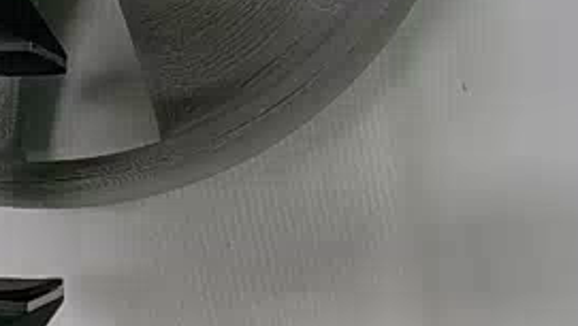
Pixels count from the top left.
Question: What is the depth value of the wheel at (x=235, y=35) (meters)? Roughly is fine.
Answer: 0.17 m

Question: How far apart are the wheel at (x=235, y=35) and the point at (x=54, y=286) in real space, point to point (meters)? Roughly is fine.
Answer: 0.11 m

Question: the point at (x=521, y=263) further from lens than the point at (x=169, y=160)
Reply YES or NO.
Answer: YES

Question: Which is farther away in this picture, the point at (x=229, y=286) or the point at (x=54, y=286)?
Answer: The point at (x=229, y=286)

